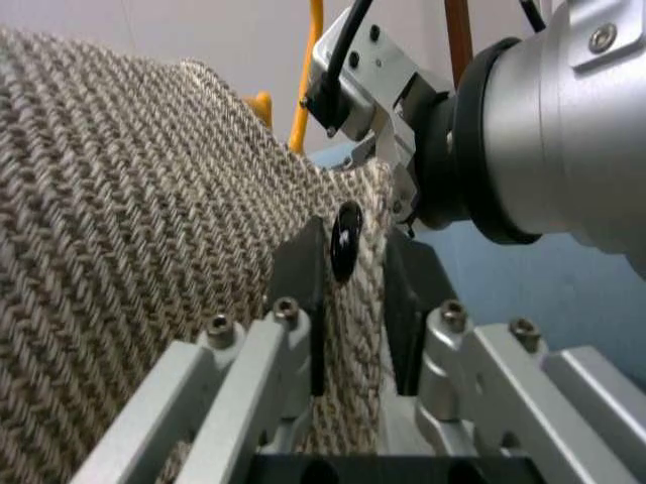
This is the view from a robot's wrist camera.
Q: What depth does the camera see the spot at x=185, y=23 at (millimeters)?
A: 686 millimeters
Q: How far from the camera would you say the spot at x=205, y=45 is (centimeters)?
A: 70.6 centimeters
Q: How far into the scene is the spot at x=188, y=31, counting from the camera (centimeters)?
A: 69.0 centimeters
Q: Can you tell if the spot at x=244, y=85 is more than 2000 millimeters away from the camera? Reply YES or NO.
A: NO
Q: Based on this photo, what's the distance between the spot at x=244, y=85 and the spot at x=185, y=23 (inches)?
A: 5.9 inches
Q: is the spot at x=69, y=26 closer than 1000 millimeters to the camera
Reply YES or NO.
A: YES
